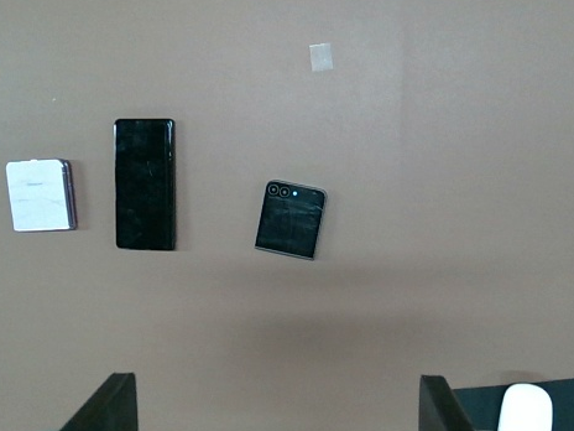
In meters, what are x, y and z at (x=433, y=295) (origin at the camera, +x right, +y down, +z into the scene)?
(0.174, 0.094, 0.562)

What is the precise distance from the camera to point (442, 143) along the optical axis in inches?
21.26

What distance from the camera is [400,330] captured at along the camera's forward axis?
572 mm

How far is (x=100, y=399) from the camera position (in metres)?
0.135

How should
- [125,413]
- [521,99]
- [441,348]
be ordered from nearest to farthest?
[125,413], [521,99], [441,348]

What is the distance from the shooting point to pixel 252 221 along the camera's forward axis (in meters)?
0.580

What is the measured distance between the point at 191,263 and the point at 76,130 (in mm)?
215

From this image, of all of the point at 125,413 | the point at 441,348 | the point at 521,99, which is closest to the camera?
the point at 125,413

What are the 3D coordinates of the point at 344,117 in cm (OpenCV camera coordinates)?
(6.7, -11.4, 55.1)

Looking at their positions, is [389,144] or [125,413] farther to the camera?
[389,144]

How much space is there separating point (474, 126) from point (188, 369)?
0.455m

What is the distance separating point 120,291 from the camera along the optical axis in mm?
613

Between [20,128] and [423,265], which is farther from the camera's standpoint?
[20,128]

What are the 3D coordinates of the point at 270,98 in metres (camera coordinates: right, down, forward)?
(-0.019, -0.137, 0.559)

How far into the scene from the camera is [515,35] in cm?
51.5

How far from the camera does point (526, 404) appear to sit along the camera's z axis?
0.541 meters

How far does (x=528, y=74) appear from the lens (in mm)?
518

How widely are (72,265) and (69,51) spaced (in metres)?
0.263

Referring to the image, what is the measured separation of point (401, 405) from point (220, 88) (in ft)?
1.440

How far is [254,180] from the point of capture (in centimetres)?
57.4

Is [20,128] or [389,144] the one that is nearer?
[389,144]

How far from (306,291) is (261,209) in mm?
112

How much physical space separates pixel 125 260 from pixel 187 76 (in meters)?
0.239
